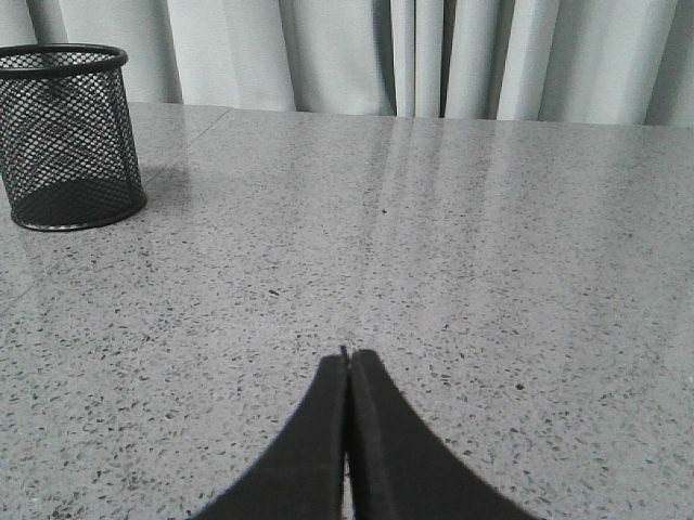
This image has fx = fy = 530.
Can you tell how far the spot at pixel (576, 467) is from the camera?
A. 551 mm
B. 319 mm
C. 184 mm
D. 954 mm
C
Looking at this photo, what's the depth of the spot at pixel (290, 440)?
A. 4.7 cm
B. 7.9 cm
B
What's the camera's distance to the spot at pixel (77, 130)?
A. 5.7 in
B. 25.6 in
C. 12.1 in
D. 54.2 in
C
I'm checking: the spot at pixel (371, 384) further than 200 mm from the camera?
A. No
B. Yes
A
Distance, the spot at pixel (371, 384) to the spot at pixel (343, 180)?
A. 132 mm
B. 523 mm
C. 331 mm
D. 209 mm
C
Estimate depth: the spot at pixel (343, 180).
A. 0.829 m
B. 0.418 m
B
